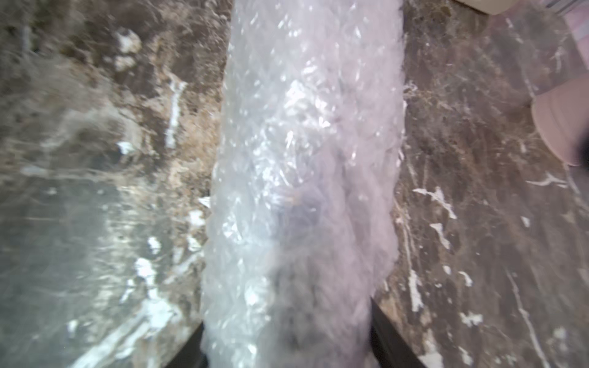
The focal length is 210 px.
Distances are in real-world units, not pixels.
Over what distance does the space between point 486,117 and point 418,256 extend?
0.580ft

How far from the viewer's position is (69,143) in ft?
0.333

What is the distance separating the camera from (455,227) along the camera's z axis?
0.164 metres

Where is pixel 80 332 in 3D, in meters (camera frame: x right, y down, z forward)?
(-0.089, 0.058, 0.086)

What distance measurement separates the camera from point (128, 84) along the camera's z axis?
4.61 inches

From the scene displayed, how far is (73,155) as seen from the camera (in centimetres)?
10.1

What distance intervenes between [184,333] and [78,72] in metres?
0.137

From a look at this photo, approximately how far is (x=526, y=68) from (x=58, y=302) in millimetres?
493

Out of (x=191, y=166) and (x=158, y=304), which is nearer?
(x=158, y=304)

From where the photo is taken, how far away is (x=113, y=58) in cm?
11.8

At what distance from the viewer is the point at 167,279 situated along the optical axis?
0.099 metres

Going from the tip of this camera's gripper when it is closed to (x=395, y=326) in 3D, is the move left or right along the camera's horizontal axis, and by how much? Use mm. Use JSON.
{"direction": "right", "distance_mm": 35}

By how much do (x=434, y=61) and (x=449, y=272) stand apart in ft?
0.637

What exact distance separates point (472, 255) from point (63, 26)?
1.000 ft

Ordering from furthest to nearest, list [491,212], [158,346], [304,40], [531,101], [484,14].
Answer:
[484,14] > [531,101] > [491,212] > [158,346] > [304,40]

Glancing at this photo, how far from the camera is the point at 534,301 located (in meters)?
0.169

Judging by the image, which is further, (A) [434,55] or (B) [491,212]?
(A) [434,55]

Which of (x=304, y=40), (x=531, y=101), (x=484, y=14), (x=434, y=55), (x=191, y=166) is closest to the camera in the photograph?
(x=304, y=40)

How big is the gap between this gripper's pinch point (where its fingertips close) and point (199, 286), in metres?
0.048

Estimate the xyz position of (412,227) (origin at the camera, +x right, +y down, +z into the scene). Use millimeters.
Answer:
(88, 29, 151)

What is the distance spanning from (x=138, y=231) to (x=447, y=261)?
0.658ft

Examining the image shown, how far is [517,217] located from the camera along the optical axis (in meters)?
0.191

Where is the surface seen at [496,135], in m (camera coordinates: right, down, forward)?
(0.213, -0.049, 0.215)

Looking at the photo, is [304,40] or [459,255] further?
[459,255]

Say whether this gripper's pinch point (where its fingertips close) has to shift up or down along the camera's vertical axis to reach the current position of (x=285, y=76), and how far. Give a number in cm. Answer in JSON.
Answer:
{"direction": "up", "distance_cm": 8.4}

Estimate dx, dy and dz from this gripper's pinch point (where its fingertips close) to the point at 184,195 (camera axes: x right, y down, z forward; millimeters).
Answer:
(-59, -45, 16)

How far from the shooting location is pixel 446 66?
0.718ft
